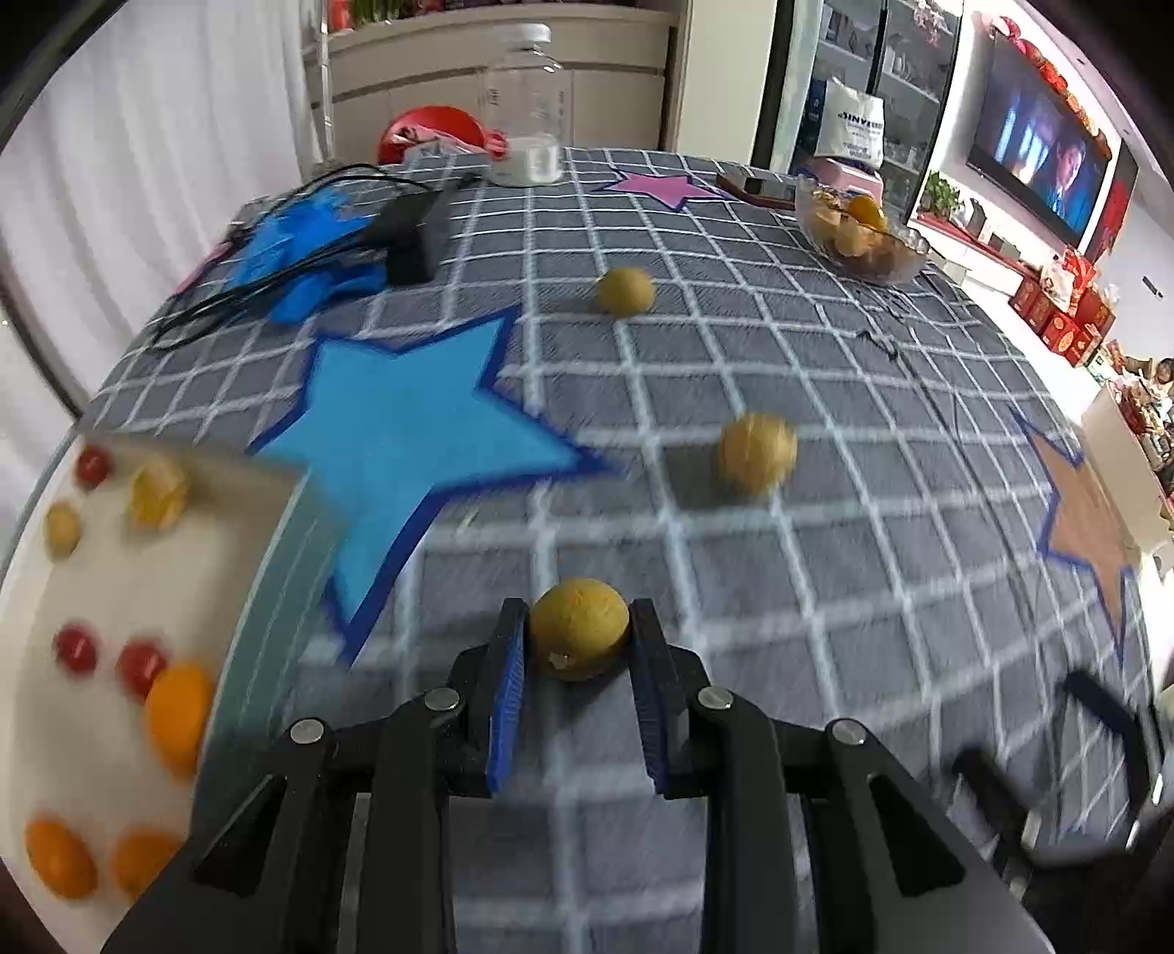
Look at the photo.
[request] Output the position of the plastic bottle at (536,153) relative to the camera: x, y, z in m, axes x right, y down, z forward.
[reply] (-0.034, -0.298, 0.302)
